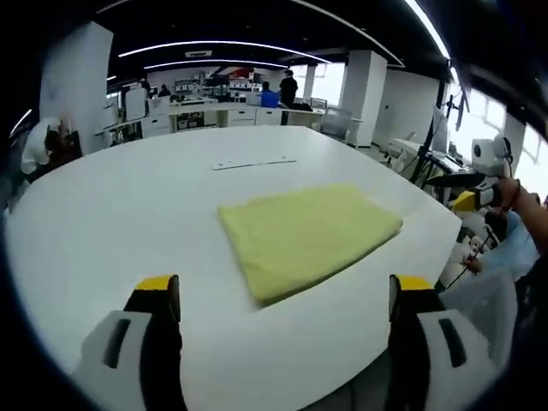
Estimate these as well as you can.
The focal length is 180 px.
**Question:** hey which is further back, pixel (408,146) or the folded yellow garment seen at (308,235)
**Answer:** pixel (408,146)

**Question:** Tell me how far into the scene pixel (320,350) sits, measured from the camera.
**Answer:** 16.2 cm

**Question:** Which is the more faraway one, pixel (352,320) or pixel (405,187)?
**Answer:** pixel (405,187)

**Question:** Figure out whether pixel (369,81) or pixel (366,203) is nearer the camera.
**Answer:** pixel (366,203)

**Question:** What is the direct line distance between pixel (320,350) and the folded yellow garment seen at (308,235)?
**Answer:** 20.4 cm

